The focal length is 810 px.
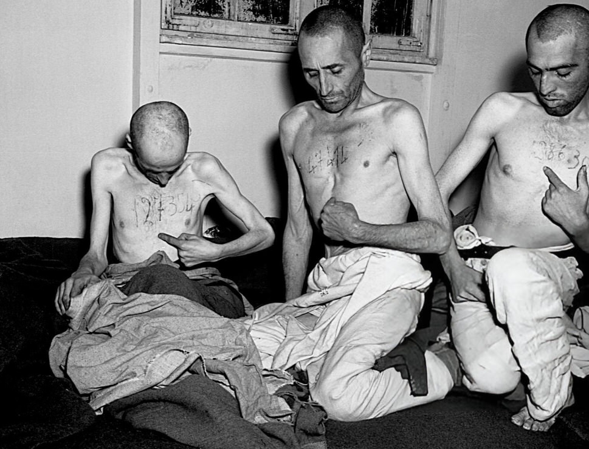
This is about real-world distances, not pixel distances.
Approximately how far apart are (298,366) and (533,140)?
1.26m

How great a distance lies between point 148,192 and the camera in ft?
11.0

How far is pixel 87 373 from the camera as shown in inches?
99.8

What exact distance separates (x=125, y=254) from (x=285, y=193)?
1.39 meters

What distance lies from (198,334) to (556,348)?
3.94 ft

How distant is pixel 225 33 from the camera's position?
13.9ft

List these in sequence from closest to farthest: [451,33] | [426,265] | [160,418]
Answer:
[160,418] < [426,265] < [451,33]

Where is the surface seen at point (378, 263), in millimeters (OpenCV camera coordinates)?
(307, 144, 2924)

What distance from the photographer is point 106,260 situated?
3352mm

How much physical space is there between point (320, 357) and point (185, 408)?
23.9 inches

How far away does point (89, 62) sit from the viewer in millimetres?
4091

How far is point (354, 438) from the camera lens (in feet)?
8.16

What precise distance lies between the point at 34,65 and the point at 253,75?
1113 millimetres

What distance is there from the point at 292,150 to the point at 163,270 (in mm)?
745

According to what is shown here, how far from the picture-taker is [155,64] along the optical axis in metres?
4.10

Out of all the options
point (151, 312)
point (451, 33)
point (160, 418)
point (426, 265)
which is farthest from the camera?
point (451, 33)

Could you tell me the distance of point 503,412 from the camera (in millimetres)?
2791

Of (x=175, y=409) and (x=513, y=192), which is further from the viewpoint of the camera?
(x=513, y=192)

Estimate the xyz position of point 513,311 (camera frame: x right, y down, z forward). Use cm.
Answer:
(74, 29, 269)

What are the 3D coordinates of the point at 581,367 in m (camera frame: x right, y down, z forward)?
(1.06, 0.53, 2.95)

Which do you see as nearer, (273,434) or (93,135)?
(273,434)

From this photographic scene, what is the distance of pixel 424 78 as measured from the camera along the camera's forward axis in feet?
15.4
